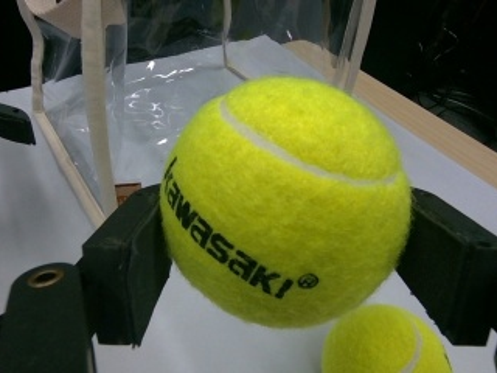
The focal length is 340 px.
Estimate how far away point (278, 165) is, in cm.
6.4
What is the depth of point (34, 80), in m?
0.338
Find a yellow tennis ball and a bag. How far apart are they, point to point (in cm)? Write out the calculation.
Yellow tennis ball: pixel (381, 341), depth: about 16.5 cm
Bag: pixel (135, 58), depth: about 44.5 cm
Gap across the image: about 32.7 cm
Depth gap = 44.5 - 16.5 = 28.0 cm
Distance = sqrt(gap across the image^2 + depth gap^2) = sqrt(32.7^2 + 28.0^2) = 43.0 cm
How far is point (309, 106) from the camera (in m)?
0.070
